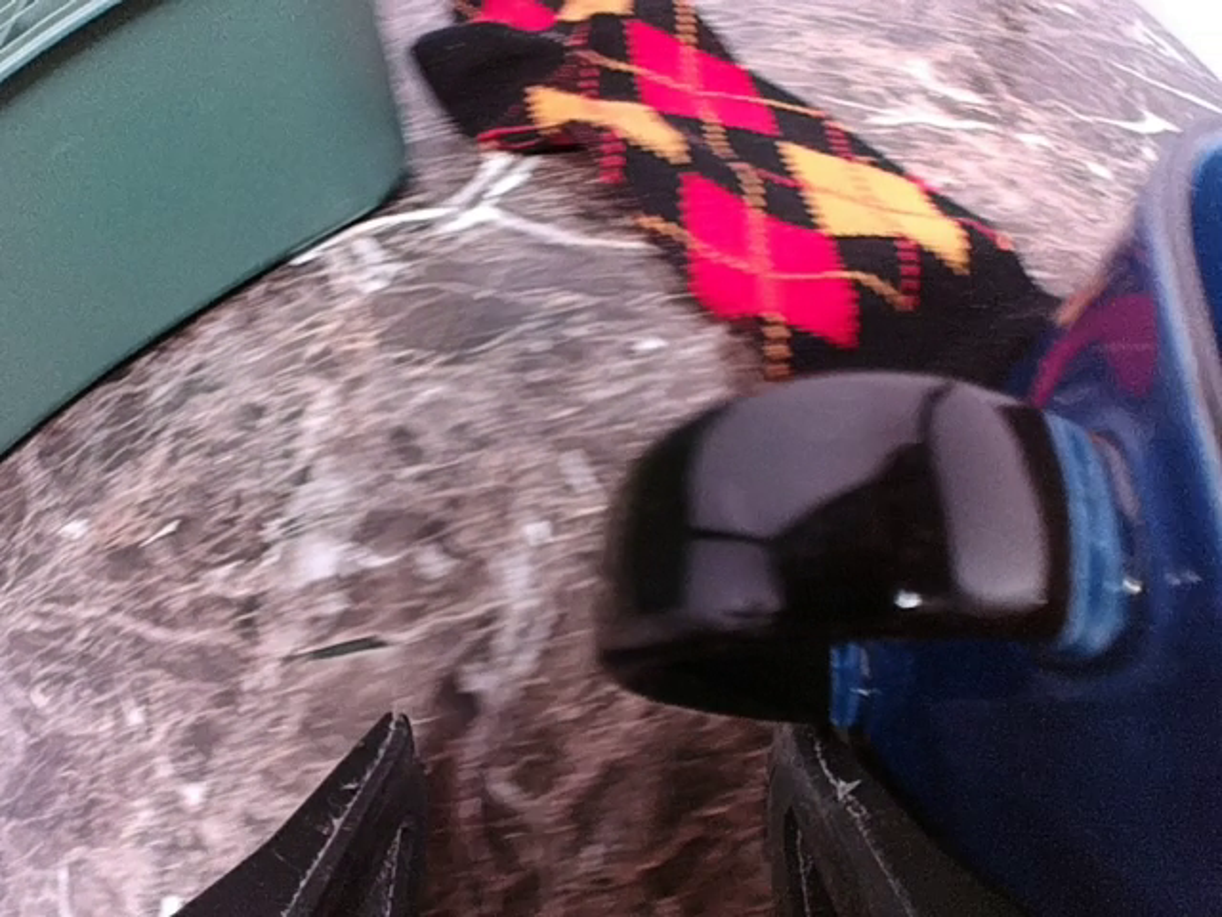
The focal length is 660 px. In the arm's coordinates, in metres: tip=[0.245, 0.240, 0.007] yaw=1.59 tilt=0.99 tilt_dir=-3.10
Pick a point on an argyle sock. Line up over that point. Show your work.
Argyle sock: at (799, 234)
Where the gripper would land: (595, 790)
Offset right in the picture ≈ 0.046 m
Offset up in the picture ≈ 0.109 m
Picture right, in the arm's axes = (cos(yaw), sin(yaw)) = (cos(1.59), sin(1.59)) = (-0.019, 1.000)
Picture up, in the arm's axes = (-sin(yaw), cos(yaw)) = (-1.000, -0.019)
Move = offset right × picture right + offset up × picture up = 0.046 × (-0.019, 1.000) + 0.109 × (-1.000, -0.019) = (-0.110, 0.044) m
Goal = tip + move = (0.245, 0.240) + (-0.110, 0.044) = (0.135, 0.284) m
Distance to move = √((-0.110)² + 0.044²) = 0.118 m
Lined up before the move (within 0.02 m)? 0.118 ≥ 0.02, so no
